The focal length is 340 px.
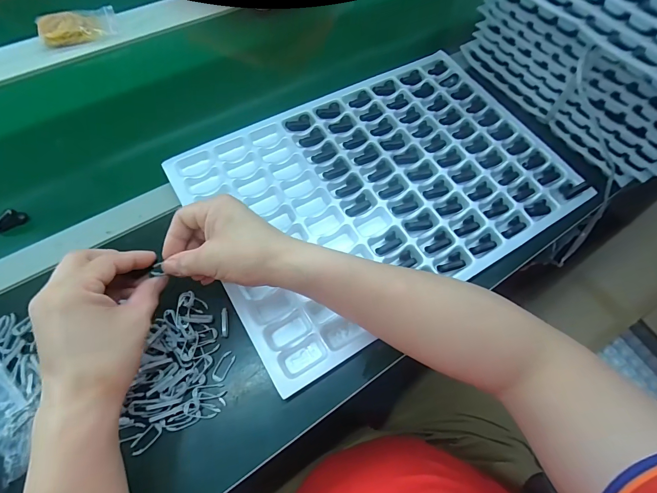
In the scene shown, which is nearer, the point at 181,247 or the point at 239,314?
the point at 181,247

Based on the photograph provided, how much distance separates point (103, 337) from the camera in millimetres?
252

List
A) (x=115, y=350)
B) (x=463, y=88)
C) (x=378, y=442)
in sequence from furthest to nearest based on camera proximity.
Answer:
(x=463, y=88)
(x=378, y=442)
(x=115, y=350)

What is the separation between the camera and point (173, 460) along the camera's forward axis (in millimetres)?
315

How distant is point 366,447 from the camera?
1.333 feet

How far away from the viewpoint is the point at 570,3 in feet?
1.221

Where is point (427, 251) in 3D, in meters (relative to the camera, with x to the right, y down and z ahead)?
(0.121, 0.006, 0.410)

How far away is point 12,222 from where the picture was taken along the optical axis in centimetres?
40.6

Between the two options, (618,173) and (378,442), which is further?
(618,173)

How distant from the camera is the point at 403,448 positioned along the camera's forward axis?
1.273 feet

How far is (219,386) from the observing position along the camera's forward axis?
1.121 feet

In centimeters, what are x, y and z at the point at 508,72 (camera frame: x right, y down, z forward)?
(27.6, -26.8, 52.0)

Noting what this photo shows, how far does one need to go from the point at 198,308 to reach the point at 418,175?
32.5cm

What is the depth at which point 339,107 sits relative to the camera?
1.637ft

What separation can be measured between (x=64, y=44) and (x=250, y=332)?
1.826 ft

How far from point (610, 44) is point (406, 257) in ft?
1.002

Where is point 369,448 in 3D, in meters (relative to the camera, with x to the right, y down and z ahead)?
(0.048, 0.239, 0.401)

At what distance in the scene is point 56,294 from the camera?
0.252 meters

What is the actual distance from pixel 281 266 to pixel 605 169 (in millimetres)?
455

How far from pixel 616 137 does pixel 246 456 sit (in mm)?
581

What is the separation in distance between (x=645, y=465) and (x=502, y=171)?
351 mm

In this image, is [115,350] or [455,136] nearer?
[115,350]

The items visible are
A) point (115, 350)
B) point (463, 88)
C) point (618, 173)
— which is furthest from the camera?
point (463, 88)
